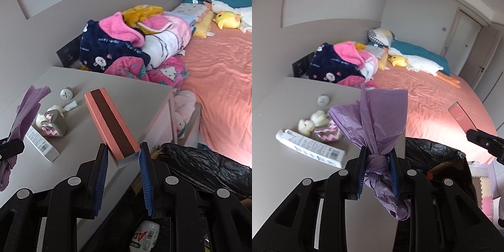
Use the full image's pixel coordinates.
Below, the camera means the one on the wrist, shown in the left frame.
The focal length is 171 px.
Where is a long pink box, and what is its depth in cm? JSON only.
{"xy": [112, 125], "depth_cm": 12.4}
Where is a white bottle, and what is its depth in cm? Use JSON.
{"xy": [143, 241], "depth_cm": 34.7}
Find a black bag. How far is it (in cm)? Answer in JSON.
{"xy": [221, 166], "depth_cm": 29.1}
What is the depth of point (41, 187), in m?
0.264
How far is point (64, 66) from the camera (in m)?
0.672
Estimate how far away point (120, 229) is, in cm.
32.6
